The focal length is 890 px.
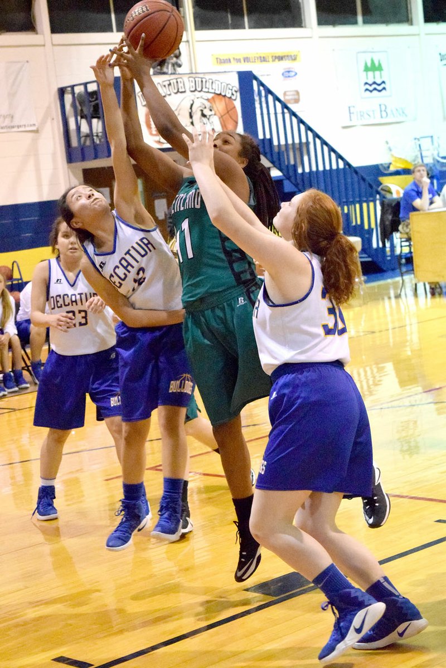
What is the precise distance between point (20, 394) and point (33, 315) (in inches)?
173

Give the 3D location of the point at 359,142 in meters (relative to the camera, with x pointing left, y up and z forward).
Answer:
(-2.73, 3.83, 17.70)

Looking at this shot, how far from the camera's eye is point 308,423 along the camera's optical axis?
8.30 ft

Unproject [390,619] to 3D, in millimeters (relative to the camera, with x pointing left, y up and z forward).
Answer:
(-499, -853, 2645)

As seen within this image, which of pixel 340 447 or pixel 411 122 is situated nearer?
pixel 340 447

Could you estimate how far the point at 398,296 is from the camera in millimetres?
12633

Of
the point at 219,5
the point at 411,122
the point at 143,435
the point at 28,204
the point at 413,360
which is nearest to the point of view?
the point at 143,435

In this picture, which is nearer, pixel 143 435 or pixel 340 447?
pixel 340 447

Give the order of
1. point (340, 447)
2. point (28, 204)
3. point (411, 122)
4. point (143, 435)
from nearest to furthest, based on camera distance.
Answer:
point (340, 447) < point (143, 435) < point (28, 204) < point (411, 122)

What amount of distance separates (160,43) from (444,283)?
10818 mm

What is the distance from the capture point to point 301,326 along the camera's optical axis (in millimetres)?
2582

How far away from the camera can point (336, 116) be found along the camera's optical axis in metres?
17.4

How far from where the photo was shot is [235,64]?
52.4ft

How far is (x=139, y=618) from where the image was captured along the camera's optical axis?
3160 millimetres

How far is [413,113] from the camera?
18.6 metres

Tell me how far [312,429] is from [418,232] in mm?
9745

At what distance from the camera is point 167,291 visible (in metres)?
3.90

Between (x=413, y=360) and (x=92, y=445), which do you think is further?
(x=413, y=360)

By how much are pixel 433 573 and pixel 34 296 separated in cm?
272

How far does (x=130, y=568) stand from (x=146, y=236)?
1.43 m

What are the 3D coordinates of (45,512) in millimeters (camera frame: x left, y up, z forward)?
(928, -933, 4637)

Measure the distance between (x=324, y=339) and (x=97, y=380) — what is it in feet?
7.31

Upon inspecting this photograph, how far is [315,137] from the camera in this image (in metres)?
15.0
